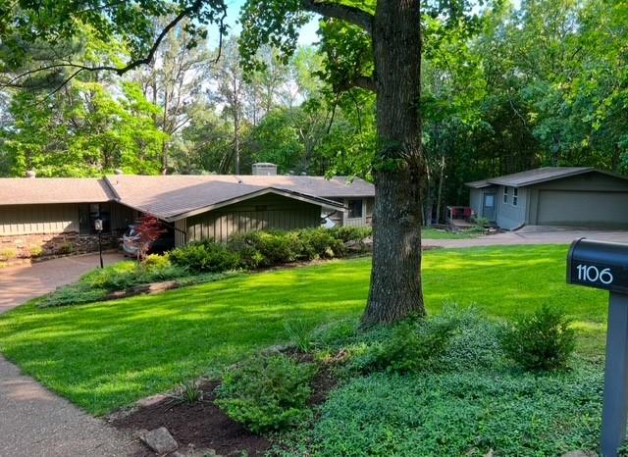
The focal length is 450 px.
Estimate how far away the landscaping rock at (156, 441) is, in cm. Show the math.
Edge pixels: (149, 430), (168, 453)
True size ~ 23.6 cm
Size in the image = sqrt((168 - 149)**2 + (453 - 430)**2) = 30 px
Distance from the camera = focal length * true size / size in the image = 450 * 23.6 / 30 = 354.0 cm
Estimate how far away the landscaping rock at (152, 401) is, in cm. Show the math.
Edge pixels: (137, 404), (169, 395)
True size ~ 33.6 cm
Size in the image = sqrt((169 - 137)**2 + (404 - 395)**2) = 33 px
Distance from the camera = focal length * true size / size in the image = 450 * 33.6 / 33 = 458.2 cm
